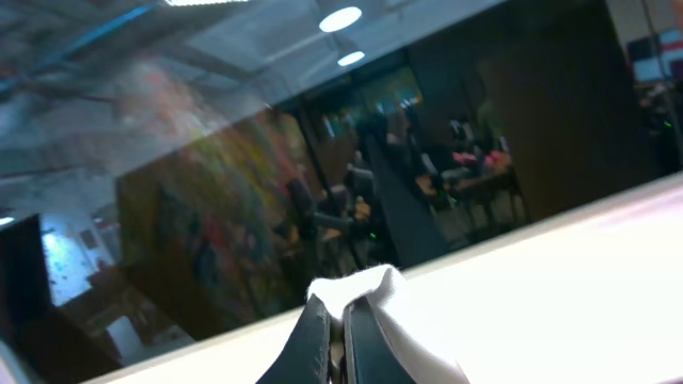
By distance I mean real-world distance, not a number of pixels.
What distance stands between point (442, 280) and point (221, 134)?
562 mm

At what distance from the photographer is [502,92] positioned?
0.695 metres

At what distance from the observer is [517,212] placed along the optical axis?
0.726 meters

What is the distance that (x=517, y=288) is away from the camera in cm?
67.8

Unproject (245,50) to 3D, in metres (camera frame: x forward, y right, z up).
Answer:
(0.733, -0.196, 0.296)

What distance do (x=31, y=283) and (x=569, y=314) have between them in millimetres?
1235

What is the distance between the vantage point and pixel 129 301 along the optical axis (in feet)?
2.762

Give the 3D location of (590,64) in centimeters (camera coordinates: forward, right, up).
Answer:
(66.4, 48.9, 24.3)

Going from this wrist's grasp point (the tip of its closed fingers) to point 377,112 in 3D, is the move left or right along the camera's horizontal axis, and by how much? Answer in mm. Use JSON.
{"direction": "right", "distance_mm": 83}

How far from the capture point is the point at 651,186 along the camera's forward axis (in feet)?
2.135

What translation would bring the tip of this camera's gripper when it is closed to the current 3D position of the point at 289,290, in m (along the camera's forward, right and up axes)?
(0.714, -0.113, -0.200)

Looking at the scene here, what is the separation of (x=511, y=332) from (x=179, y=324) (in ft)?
2.476

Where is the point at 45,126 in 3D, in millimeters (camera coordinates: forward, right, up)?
(796, -680, 148)

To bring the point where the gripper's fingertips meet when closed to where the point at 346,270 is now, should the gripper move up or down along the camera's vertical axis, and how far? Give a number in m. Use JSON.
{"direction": "down", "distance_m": 0.148}

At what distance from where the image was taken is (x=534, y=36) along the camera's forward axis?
67.1cm

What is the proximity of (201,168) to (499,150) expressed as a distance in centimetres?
64.9

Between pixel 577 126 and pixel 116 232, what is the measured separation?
1.039 meters

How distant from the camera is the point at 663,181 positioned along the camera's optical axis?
2.117ft

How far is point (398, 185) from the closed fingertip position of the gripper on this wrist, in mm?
669

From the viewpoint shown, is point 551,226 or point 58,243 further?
point 58,243

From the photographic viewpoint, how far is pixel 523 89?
689 millimetres

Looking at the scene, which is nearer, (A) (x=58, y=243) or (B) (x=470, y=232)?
(B) (x=470, y=232)

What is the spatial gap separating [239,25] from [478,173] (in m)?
0.592

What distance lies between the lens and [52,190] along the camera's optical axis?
81.6cm
